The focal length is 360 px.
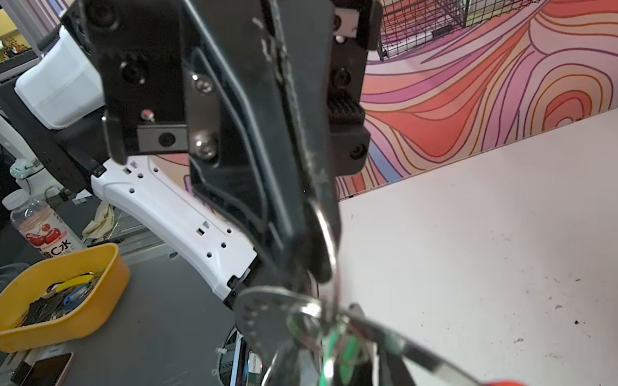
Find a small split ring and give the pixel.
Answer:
[326, 228]

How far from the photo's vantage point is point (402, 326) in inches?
19.13

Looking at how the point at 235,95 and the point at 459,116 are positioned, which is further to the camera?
the point at 459,116

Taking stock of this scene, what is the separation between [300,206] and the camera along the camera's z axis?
0.07 m

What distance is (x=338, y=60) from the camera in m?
0.15

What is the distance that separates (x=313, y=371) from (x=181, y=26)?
0.301 feet

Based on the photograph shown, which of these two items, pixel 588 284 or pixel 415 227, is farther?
pixel 415 227

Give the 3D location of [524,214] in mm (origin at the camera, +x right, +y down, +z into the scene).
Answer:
(330, 29, 539)

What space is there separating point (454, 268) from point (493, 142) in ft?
1.12

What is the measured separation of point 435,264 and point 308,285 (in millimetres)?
502

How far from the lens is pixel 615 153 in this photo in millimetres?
558

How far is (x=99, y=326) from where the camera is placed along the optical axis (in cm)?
68.6

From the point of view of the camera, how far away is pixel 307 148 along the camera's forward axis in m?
0.08

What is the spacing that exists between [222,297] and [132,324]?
12.76 inches

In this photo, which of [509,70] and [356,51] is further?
[509,70]

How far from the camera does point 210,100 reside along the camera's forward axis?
114mm

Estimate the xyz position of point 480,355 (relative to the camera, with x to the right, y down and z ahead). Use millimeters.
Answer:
(199, 174, 425)

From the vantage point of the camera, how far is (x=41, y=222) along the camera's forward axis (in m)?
0.78
